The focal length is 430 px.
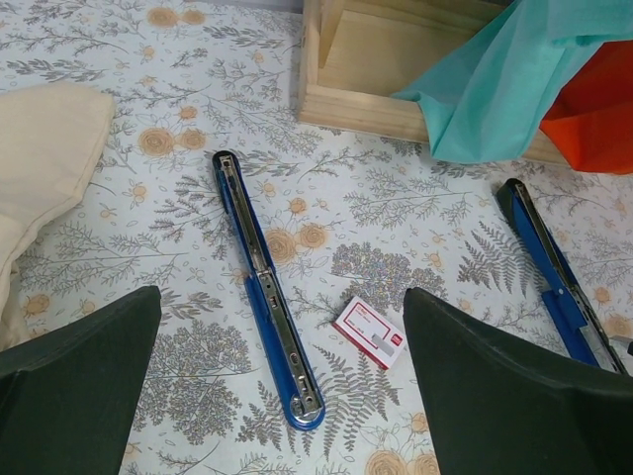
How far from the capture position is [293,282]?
436mm

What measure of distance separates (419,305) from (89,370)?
9.4cm

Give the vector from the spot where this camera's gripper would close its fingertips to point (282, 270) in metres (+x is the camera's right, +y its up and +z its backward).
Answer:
(-0.024, -0.014, -0.290)

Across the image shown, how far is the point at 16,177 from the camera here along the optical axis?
1.284 ft

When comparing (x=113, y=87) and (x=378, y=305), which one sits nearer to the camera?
(x=378, y=305)

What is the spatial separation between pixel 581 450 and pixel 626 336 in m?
0.544

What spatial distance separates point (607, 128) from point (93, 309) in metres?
0.602

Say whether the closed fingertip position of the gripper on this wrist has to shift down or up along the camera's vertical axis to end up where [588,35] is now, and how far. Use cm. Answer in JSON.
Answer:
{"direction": "up", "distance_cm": 15.1}

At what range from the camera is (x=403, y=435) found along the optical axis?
397 millimetres

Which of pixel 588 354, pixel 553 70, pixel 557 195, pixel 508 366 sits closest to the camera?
pixel 508 366

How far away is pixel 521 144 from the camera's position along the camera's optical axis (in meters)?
0.470

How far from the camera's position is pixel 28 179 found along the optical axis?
39.4 centimetres

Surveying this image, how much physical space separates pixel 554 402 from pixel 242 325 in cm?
35.8

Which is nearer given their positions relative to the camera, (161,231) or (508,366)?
(508,366)

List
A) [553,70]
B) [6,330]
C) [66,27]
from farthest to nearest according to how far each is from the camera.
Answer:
[66,27] → [553,70] → [6,330]

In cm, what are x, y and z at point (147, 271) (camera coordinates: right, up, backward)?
(-16.5, -3.3, -40.5)

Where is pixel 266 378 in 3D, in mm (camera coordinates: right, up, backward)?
(-47, -130, -389)

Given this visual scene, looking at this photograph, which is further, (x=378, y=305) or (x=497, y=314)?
(x=497, y=314)

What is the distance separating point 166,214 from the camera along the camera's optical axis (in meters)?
0.435

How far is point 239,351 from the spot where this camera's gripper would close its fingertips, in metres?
0.267

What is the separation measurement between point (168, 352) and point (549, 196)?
0.502m

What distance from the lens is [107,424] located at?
0.339ft

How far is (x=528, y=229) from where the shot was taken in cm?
50.8

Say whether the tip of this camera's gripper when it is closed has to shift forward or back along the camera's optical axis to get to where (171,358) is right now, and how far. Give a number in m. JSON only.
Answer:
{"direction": "forward", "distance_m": 0.228}

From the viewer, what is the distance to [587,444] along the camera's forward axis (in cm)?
6.2

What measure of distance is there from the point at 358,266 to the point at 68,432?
1.273ft

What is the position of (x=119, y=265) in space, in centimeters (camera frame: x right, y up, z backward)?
(-19.2, -2.7, -40.0)
